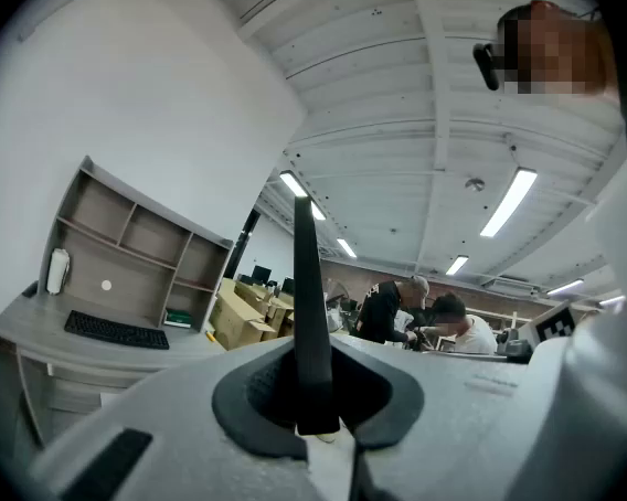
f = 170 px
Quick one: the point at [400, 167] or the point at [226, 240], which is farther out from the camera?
The point at [400, 167]

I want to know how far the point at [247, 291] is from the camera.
2.61 m

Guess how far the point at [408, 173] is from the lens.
1.85 m

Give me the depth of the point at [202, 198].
0.88 m

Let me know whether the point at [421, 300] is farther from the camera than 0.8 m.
Yep

